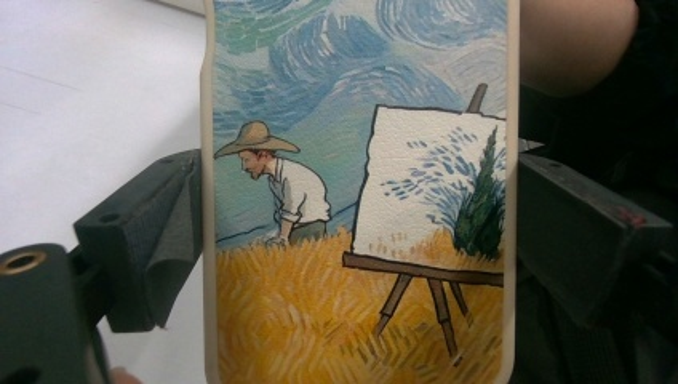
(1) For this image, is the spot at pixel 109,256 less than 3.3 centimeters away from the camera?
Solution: no
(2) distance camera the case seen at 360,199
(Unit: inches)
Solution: The depth is 3.1 inches.
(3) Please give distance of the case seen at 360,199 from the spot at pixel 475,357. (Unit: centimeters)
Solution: 4.7 centimeters or so.
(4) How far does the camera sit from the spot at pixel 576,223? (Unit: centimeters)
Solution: About 7.1 centimeters from the camera.
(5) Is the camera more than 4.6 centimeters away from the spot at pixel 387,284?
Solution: yes
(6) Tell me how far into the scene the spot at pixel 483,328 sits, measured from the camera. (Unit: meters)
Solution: That's 0.083 meters.
